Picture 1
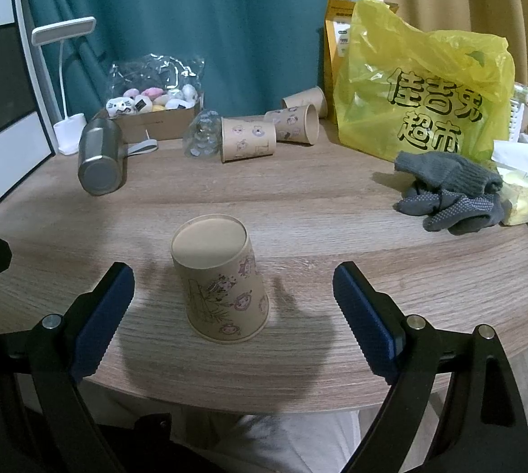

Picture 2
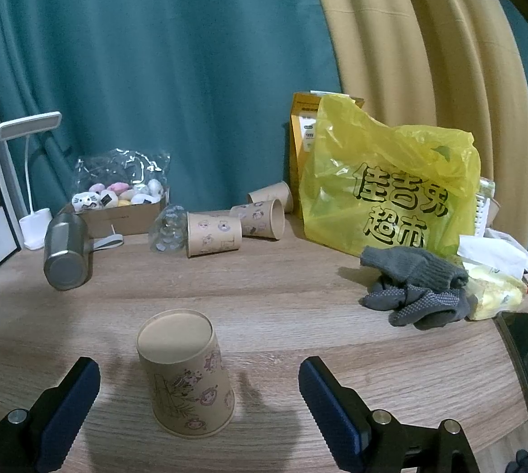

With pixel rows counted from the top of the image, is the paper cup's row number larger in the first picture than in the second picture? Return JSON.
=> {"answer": "no"}
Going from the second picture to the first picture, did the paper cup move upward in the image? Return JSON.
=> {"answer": "yes"}
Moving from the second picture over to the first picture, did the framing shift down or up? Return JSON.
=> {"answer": "down"}
